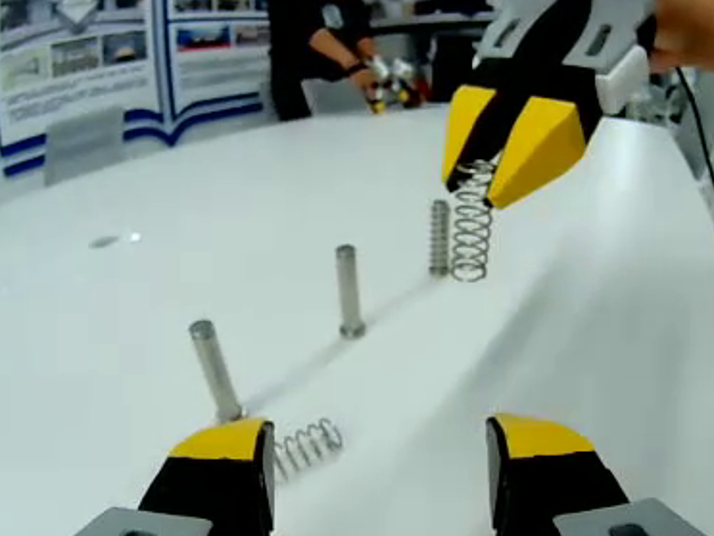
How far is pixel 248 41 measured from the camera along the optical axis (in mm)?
2227

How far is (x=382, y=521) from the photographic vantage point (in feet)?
0.460

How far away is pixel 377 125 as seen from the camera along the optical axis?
1.066 metres

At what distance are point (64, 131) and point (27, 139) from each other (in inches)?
17.48

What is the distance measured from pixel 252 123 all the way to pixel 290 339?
8.211 ft

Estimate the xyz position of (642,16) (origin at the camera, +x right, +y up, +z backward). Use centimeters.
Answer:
(12.6, 10.8, -12.0)

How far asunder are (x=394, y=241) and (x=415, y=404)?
203 millimetres

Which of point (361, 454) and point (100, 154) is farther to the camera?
point (100, 154)

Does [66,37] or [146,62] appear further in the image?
[146,62]

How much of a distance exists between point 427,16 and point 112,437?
2.549m

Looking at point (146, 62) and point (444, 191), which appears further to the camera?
point (146, 62)

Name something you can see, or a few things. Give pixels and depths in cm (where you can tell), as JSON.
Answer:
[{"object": "held spring", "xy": [467, 233]}, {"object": "loose spring", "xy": [306, 444], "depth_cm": 17.9}]

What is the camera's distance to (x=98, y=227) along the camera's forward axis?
0.466 m

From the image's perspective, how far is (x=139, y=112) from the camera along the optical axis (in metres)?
1.874

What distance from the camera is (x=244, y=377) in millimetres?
223

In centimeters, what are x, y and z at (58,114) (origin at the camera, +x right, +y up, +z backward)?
(-150.9, 72.1, -152.4)

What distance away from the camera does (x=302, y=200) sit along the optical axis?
507 millimetres

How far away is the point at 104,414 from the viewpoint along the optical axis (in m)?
0.190
